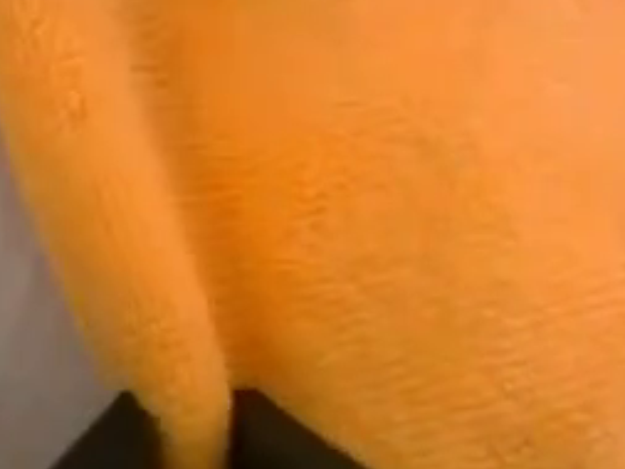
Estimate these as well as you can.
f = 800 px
<question>Camera-to-point [507, 299] range (cm)?</question>
<answer>Approximately 11.0 centimetres</answer>
<question>Point [55, 13] — depth (cm)?</question>
<answer>Approximately 9.8 centimetres</answer>
<question>What distance separates point [431, 248] from the camera (cm)?</question>
<answer>Approximately 11.1 centimetres</answer>
